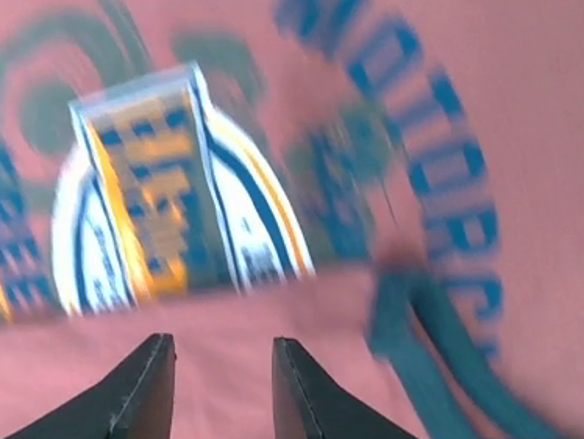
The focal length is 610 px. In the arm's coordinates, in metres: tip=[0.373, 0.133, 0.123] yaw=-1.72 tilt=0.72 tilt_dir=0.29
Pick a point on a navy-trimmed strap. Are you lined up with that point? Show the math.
Navy-trimmed strap: pixel (406, 291)
Going straight down, the gripper lands at: (318, 260)
Offset right in the image: about 0.036 m
Offset up in the image: about -0.009 m
Image right, in the arm's axes = (cos(yaw), sin(yaw)) = (cos(-1.72), sin(-1.72)) = (-0.149, -0.989)
Image up, in the arm's axes = (-sin(yaw), cos(yaw)) = (0.989, -0.149)
Move = offset right * image right + offset up * image up = 0.036 * (-0.149, -0.989) + (-0.009) * (0.989, -0.149) = (-0.014, -0.034) m
Goal = tip + move = (0.373, 0.133) + (-0.014, -0.034) = (0.359, 0.099) m
Distance to move = sqrt((-0.014)^2 + (-0.034)^2) = 0.037 m
Lined up (within 0.02 m)? 0.037 >= 0.02, so no
